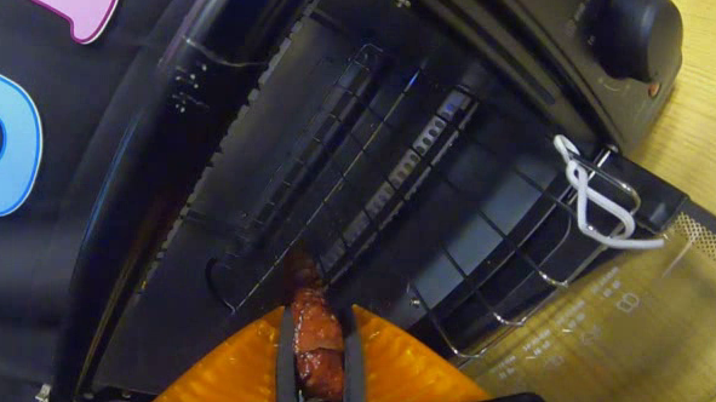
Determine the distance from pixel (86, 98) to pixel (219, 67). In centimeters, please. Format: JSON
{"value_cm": 59.7}
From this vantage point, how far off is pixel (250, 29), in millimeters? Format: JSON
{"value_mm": 63}
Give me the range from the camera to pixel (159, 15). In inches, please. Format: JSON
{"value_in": 18.6}
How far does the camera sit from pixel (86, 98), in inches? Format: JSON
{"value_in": 19.4}
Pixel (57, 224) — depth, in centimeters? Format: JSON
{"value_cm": 55.5}
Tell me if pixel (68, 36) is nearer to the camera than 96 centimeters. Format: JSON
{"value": true}
